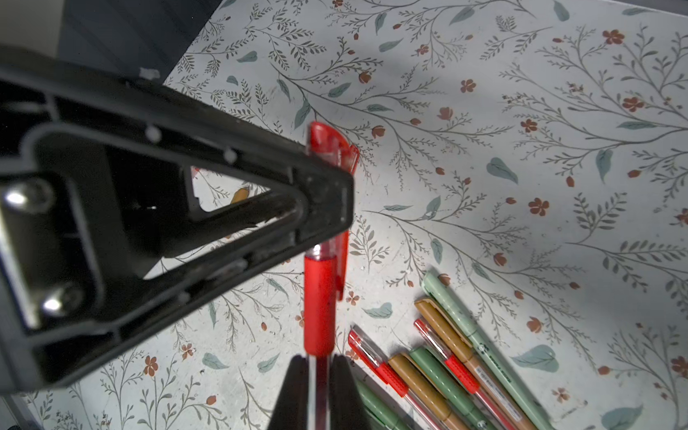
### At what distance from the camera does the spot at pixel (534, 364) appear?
Approximately 24.1 cm.

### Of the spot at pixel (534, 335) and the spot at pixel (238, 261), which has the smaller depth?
The spot at pixel (238, 261).

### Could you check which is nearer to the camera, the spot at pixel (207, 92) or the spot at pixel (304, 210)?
The spot at pixel (304, 210).

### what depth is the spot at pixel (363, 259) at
Approximately 28.5 cm.

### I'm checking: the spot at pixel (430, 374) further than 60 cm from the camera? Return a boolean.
False

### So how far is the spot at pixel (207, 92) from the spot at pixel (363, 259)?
Approximately 30.9 cm.

